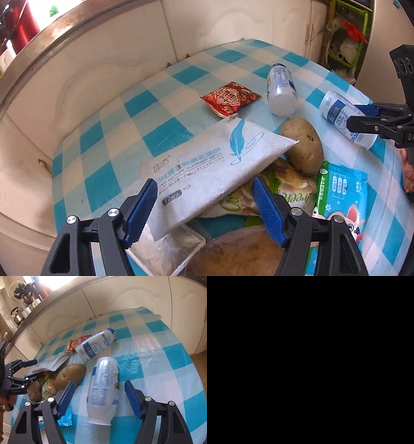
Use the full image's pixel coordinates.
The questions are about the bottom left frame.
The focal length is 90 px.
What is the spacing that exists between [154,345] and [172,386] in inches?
3.71

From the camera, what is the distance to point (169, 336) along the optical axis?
159 mm

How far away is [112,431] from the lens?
91mm

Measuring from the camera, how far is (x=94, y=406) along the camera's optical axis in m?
0.089

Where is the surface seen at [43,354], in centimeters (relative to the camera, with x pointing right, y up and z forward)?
(-27.7, 2.3, 33.7)

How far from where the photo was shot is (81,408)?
129 mm

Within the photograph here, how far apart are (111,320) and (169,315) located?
330 mm

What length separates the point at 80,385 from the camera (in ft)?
0.533

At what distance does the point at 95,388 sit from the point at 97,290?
1.203 ft

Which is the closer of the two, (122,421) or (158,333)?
(122,421)

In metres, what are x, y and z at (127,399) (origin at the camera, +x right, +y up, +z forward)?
(0.035, -0.058, 0.117)

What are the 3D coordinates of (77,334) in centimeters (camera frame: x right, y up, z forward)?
(-10.0, 9.7, 32.0)

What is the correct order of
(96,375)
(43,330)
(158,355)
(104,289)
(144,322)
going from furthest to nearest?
(43,330), (104,289), (144,322), (158,355), (96,375)

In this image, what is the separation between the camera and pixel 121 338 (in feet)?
0.702

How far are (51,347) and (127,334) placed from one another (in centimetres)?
33.0

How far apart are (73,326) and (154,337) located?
378 mm

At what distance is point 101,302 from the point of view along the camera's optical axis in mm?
322

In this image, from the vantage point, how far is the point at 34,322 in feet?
1.221

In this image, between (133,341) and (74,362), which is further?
(74,362)

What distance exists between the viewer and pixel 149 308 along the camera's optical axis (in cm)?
31.5

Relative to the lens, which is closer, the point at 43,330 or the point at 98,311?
the point at 98,311

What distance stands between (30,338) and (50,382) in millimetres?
540

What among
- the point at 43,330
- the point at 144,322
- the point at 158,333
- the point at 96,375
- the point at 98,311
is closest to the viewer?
the point at 96,375
